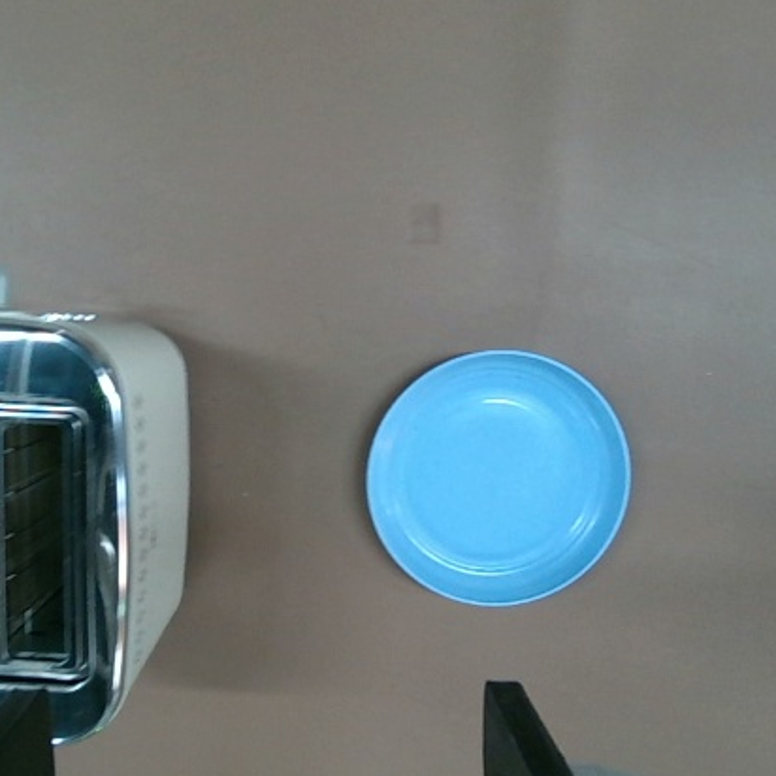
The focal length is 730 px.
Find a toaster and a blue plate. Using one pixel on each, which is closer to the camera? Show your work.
Toaster: pixel (68, 404), depth ≈ 39.0 cm
Blue plate: pixel (498, 466), depth ≈ 57.0 cm
Comparison: 39.0 < 57.0
Closer: toaster
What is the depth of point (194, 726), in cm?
61.5
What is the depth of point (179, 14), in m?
0.532
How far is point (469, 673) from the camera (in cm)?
60.1
